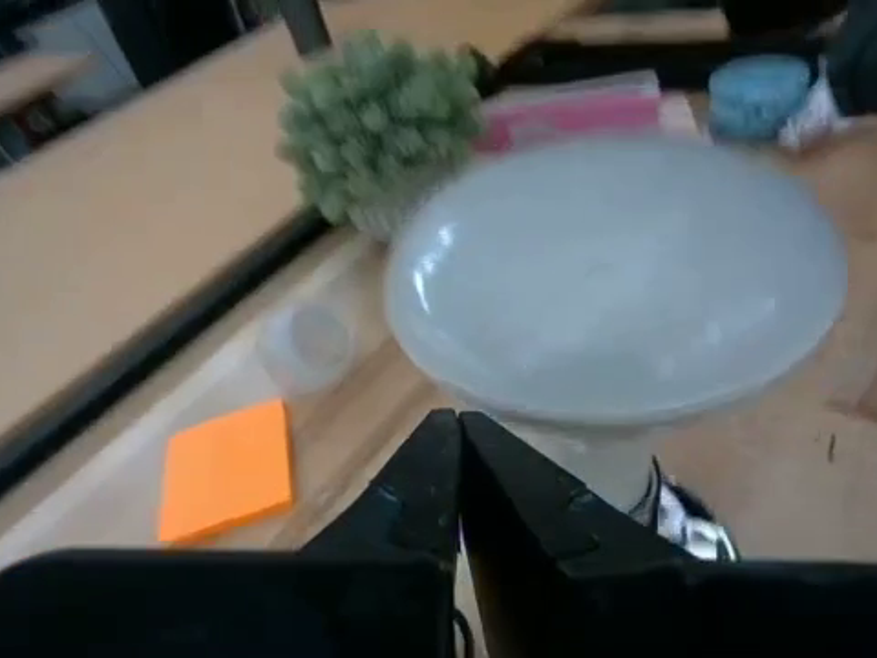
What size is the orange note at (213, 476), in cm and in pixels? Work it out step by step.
Actual size ≈ 7.3 cm
Endpoints: (164, 493), (287, 452)
Apparent size = √((287 - 164)² + (493 - 452)²) = 130 px
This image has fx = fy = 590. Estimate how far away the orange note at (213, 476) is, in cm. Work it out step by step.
Depth = focal length × actual size / apparent size = 590 × 7.3 / 130 = 33.1 cm
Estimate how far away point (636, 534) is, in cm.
6.2
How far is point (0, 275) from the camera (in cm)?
66.3
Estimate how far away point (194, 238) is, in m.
0.586
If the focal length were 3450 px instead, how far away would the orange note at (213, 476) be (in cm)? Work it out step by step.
Depth = focal length × actual size / apparent size = 3450 × 7.3 / 130 = 193.7 cm
